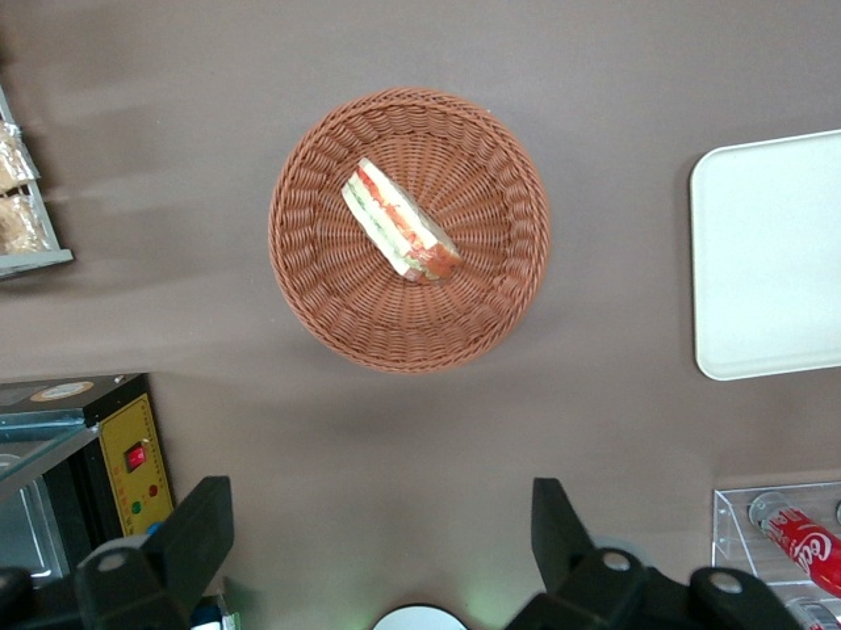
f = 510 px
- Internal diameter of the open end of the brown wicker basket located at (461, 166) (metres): 0.27 meters
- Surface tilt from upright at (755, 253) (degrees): 90 deg
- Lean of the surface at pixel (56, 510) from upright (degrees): 88 deg
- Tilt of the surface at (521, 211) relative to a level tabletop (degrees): 63 deg
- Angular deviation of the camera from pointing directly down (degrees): 13 deg
